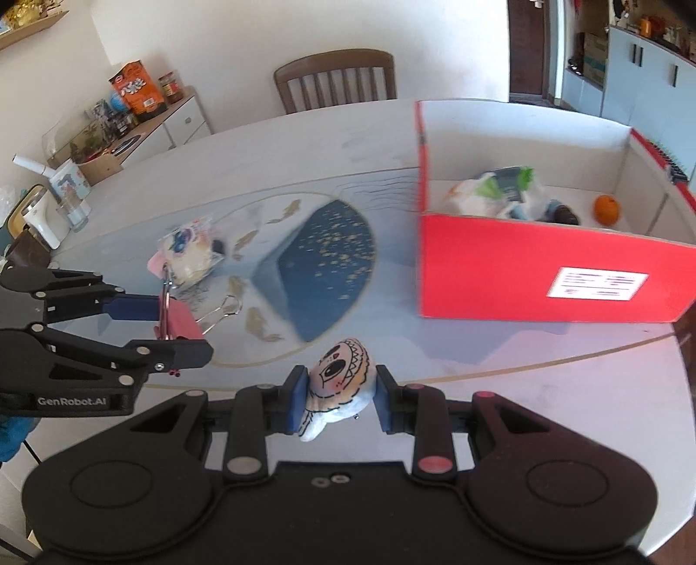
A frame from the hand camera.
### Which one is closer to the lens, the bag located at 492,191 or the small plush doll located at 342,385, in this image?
the small plush doll

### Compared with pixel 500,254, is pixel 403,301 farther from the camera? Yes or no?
yes

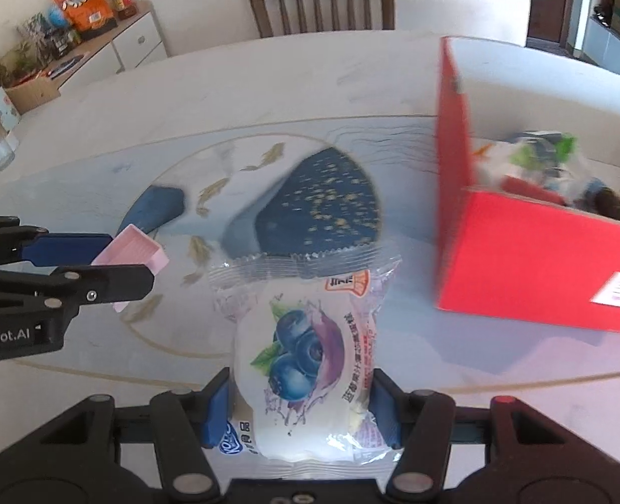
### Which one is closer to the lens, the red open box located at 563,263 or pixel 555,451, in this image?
pixel 555,451

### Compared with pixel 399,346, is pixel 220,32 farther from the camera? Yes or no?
yes

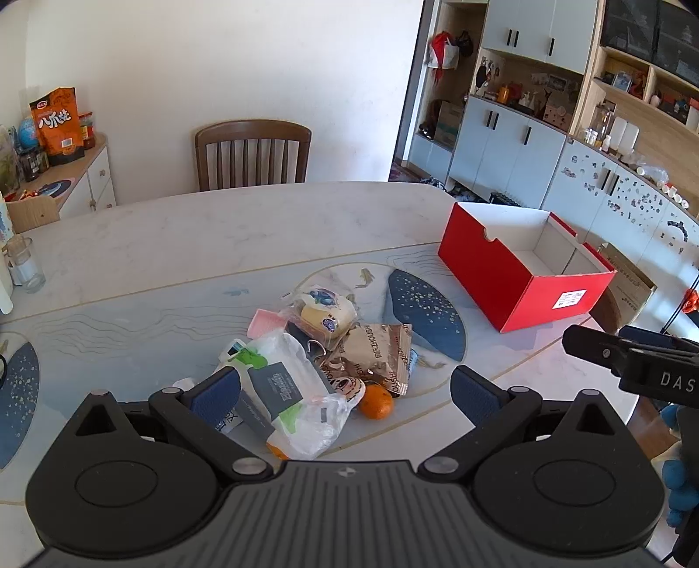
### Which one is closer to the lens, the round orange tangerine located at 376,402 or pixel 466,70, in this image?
the round orange tangerine located at 376,402

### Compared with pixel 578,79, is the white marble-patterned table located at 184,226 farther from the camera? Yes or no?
no

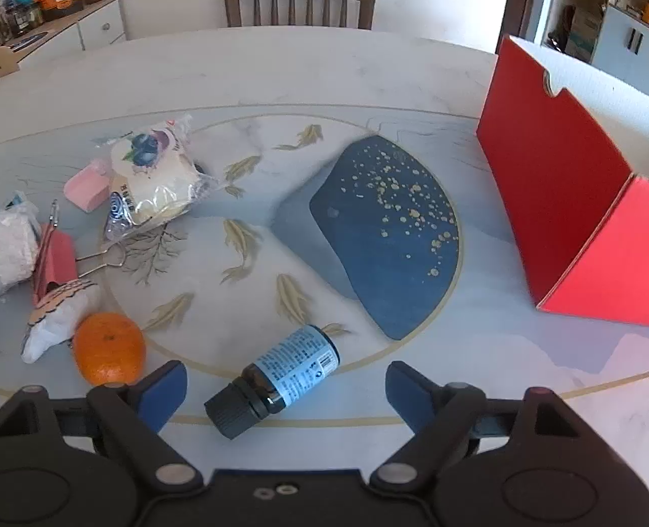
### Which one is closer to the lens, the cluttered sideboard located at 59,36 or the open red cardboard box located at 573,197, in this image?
the open red cardboard box

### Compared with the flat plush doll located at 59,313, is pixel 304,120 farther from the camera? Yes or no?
yes

